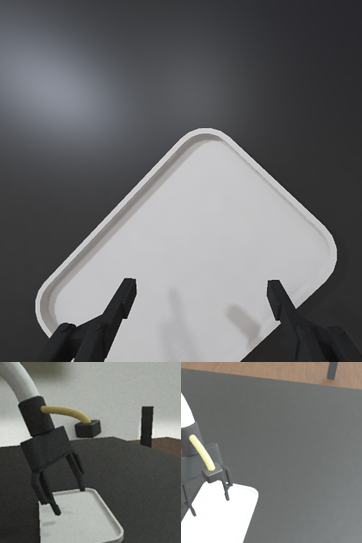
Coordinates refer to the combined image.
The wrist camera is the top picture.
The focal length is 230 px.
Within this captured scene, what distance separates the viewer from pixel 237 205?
7.71 inches

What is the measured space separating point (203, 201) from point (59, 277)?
156 mm

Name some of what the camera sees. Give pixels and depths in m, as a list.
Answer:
- tray (193, 258): 0.203 m

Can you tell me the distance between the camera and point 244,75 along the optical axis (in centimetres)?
20.2

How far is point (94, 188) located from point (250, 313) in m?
0.180

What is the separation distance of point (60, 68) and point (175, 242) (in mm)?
207

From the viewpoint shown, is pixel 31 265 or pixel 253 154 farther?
pixel 31 265

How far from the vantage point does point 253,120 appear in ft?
0.652

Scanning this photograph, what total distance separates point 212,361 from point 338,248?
0.142 metres

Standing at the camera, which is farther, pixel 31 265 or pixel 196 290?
pixel 31 265

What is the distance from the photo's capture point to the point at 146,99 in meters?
0.223

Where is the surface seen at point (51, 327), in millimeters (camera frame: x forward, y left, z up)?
(227, 118, -134)

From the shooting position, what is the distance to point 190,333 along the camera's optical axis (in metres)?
0.201

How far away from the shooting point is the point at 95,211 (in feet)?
0.758

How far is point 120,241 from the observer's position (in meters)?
0.220

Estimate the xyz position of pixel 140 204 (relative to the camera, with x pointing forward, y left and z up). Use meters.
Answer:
(0.217, 0.036, -0.021)

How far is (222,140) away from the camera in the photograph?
0.654ft
